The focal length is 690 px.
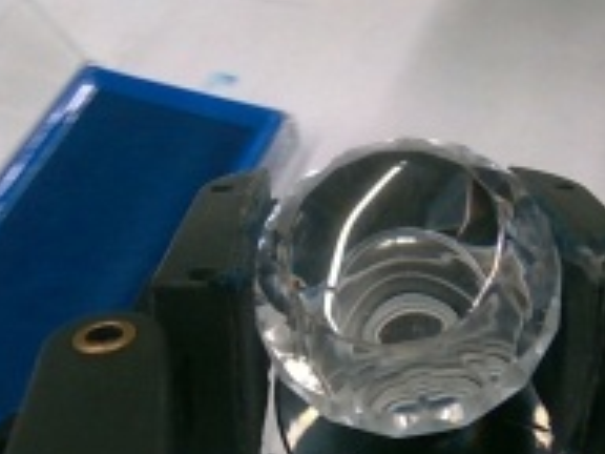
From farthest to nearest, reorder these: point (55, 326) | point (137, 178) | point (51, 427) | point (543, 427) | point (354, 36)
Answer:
point (354, 36), point (137, 178), point (55, 326), point (543, 427), point (51, 427)

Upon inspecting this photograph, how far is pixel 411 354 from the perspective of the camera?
0.079m

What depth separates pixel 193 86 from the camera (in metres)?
0.273

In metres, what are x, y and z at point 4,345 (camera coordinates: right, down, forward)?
(-0.087, 0.035, 0.206)

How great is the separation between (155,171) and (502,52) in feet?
0.439

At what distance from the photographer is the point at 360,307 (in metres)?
0.083

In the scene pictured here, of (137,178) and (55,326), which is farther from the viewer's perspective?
(137,178)

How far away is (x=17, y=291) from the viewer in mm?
216

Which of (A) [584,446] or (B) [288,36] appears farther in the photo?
(B) [288,36]

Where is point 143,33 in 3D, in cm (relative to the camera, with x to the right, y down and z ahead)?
(-6.5, -8.0, 29.6)

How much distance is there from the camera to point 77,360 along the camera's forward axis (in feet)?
0.238

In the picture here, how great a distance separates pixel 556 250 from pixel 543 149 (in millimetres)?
156

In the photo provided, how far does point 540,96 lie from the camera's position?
240mm

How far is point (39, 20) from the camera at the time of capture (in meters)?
0.311

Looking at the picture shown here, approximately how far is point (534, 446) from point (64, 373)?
0.062 meters

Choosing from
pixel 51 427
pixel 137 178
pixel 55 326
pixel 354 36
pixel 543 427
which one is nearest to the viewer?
pixel 51 427

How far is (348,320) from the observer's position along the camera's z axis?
8.3 cm

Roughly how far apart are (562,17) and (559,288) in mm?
209

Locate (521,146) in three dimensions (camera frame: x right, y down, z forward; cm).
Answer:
(7.5, -2.7, 23.0)

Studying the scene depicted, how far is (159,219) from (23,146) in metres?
0.062

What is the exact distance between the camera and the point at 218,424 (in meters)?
0.083

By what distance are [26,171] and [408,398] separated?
0.196 metres

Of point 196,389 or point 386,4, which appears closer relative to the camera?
point 196,389
